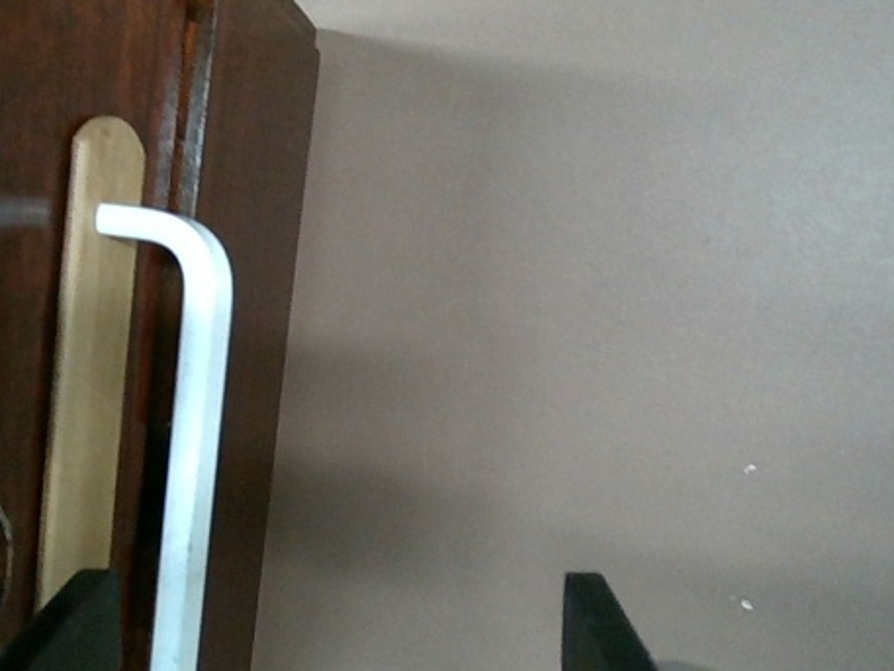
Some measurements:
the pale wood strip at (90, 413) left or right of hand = left
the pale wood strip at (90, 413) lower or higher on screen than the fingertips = higher
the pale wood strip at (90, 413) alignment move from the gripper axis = 62 mm to the left, 39 mm up
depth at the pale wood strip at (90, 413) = 184 mm
